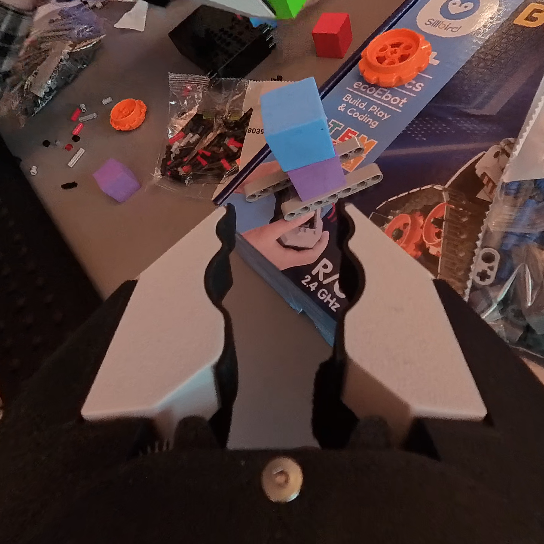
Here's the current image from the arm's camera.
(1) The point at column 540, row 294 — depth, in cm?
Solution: 11.2 centimetres
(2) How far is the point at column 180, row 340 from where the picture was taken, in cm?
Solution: 7.8 centimetres
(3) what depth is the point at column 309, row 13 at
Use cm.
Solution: 32.1 centimetres
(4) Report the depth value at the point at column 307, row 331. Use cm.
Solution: 22.6 centimetres
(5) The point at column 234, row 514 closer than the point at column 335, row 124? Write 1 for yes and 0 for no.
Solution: 1
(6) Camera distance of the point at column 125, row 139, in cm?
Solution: 35.4 centimetres
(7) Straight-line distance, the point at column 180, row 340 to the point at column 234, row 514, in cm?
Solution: 3.6 centimetres
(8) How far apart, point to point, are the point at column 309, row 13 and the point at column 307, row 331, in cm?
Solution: 31.2 centimetres
